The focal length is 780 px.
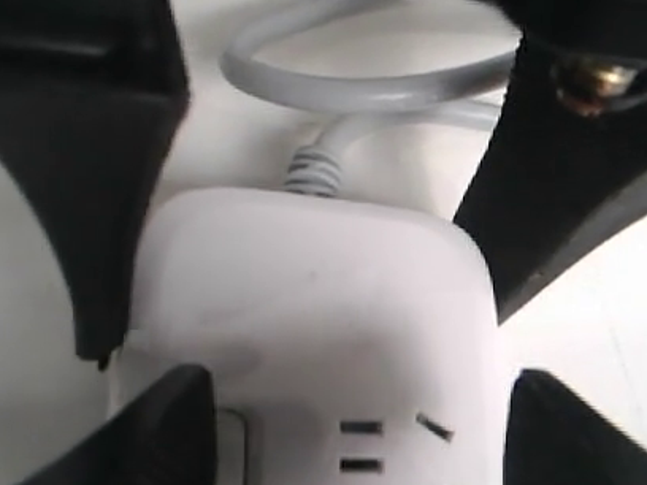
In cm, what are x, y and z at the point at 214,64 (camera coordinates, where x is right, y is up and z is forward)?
(-2.5, 4.1, 18.2)

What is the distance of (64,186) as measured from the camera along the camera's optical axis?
94 millimetres

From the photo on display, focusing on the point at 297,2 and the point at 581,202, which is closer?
the point at 581,202

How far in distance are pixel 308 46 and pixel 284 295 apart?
2.99 inches

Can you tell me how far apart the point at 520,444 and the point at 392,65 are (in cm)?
11.6

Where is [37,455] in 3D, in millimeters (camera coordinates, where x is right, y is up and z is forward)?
(-53, -39, 147)

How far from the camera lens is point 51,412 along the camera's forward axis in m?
0.150

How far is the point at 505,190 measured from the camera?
0.155 m

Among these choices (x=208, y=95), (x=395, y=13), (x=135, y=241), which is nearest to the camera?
(x=135, y=241)

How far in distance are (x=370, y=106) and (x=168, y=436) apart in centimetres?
8.2

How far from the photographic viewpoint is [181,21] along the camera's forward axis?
0.183 m

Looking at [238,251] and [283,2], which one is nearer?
[238,251]

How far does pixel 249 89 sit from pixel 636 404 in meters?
0.120

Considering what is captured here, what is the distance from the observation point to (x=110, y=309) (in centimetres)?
12.3

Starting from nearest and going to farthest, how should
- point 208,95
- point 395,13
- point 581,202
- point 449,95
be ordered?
point 581,202 → point 449,95 → point 208,95 → point 395,13

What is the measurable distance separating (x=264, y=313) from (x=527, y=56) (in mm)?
70

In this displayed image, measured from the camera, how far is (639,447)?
9.1cm

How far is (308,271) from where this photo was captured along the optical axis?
14.5 cm

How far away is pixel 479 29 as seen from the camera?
0.691ft

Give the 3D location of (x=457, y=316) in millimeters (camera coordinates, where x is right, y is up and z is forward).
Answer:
(26, -14, 152)

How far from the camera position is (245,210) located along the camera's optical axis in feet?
0.474
